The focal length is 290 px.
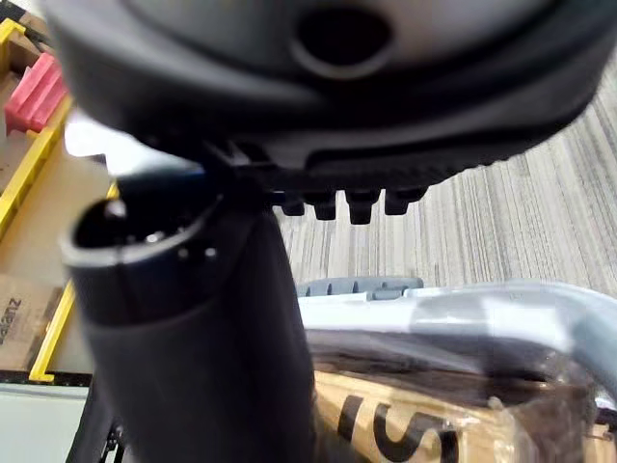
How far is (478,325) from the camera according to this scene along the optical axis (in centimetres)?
9.7

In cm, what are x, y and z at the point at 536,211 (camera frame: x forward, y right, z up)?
(55.2, 42.3, 4.7)

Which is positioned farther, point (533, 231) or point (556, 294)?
point (533, 231)

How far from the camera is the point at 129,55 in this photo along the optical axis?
0.164 feet

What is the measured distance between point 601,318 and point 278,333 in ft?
0.300

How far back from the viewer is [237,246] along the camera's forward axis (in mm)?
60

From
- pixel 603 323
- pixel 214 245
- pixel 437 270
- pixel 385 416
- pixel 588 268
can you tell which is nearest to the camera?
pixel 214 245

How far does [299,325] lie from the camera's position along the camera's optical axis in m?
0.083

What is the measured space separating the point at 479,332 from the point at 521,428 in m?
0.043

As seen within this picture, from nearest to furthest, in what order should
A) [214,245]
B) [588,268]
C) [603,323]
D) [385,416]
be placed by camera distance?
[214,245] < [603,323] < [385,416] < [588,268]

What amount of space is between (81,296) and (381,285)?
0.394 ft

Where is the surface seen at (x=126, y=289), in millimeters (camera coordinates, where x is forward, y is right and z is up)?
(53, -34, -10)

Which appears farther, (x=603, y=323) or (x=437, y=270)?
(x=437, y=270)

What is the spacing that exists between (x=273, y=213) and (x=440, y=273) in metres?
0.670

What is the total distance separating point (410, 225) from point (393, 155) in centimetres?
72.4

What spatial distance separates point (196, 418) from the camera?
64 mm

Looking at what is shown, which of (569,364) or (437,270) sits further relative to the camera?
(437,270)

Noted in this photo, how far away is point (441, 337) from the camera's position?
0.105 metres

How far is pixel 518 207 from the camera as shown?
0.576m

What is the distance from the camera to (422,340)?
0.360ft

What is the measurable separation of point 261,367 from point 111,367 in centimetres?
3.1

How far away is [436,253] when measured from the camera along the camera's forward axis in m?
0.680

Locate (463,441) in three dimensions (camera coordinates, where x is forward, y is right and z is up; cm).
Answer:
(10.0, 5.1, -7.1)
